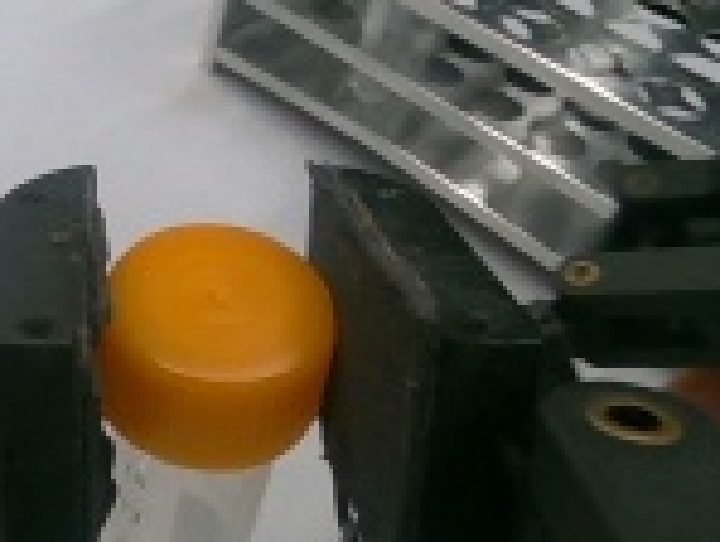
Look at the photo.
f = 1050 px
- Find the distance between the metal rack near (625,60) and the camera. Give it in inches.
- ~13.7 inches
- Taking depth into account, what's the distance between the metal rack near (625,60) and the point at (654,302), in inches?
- ~7.2 inches
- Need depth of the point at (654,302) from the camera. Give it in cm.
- ~18.2 centimetres
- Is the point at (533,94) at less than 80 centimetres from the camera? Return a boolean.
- True
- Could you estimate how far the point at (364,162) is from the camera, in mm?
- ~399 millimetres
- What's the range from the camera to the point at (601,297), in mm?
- ~185 millimetres
